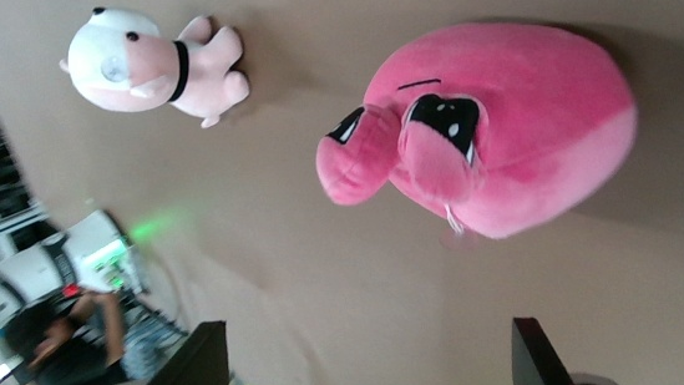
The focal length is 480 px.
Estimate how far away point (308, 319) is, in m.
0.758
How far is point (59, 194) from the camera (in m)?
1.409
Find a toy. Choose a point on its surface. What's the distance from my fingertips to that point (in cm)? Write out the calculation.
Where the fingertips would meet: at (369, 327), depth ≈ 16.4 cm
Toy: at (496, 123), depth ≈ 24.7 cm
Forward = object depth − fingertip depth = 24.7 − 16.4 = 8.3 cm
Right of the fingertips ≈ 5.9 cm
Down from the fingertips ≈ -7.4 cm
Distance = √(forward² + right² + down²) = √(8.3² + 5.9² + (-7.4)²) = 12.6 cm
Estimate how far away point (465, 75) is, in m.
0.264
